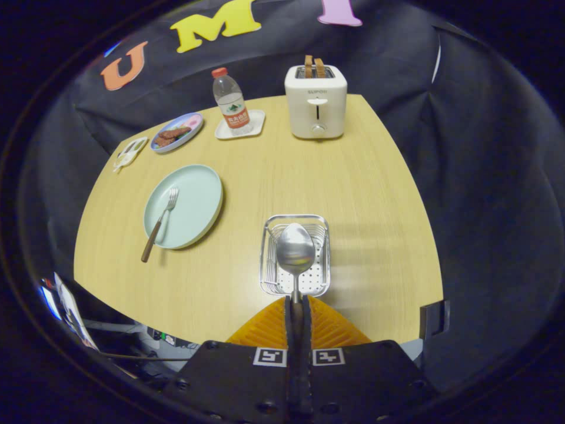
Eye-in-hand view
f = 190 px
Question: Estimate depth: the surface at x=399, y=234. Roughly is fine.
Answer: Roughly 27 cm

